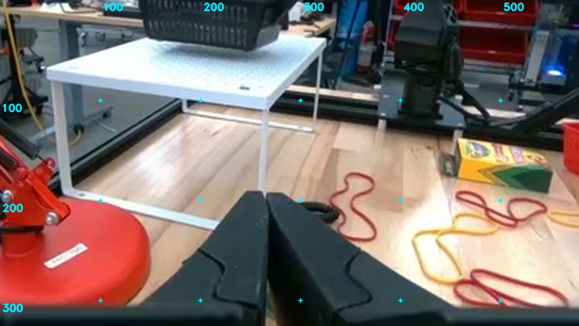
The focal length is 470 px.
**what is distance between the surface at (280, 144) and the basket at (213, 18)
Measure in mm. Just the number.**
229

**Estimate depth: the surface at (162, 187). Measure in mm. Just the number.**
510

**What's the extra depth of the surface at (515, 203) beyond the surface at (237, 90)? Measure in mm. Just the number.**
170

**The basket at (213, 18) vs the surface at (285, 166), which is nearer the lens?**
basket at (213, 18)

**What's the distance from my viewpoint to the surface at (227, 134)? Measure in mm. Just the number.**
673

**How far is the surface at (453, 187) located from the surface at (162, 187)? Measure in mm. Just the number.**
335

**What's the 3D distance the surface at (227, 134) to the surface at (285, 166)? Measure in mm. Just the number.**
126

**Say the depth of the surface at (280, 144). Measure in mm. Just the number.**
654

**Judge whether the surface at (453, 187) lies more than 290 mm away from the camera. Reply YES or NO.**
YES

